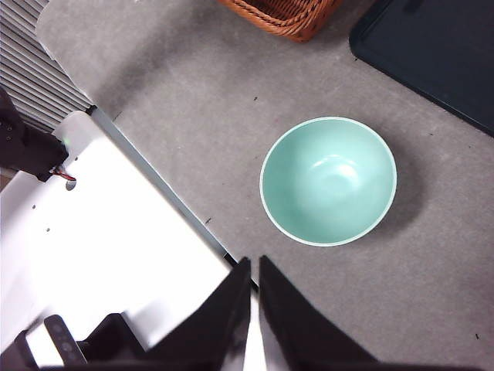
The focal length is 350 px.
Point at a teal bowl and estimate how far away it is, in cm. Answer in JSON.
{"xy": [328, 182], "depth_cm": 36.1}
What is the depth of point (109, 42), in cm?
55.0
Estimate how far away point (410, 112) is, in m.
0.353
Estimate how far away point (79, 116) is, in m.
0.528
